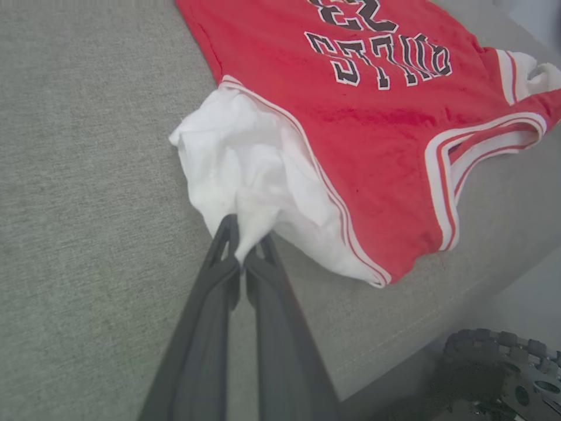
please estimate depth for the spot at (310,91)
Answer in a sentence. It's 219 millimeters away.
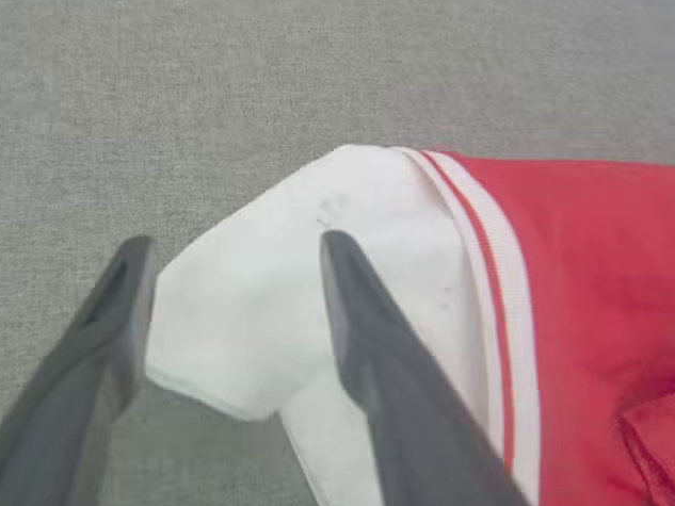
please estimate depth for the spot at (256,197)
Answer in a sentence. It's 197 millimeters away.
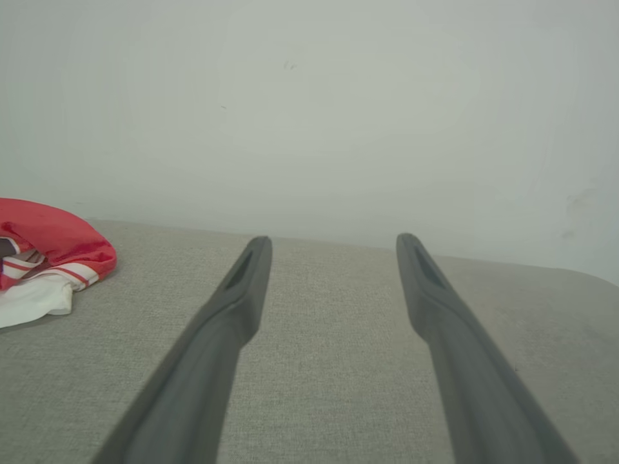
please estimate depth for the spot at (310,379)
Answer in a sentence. It's 267 millimeters away.
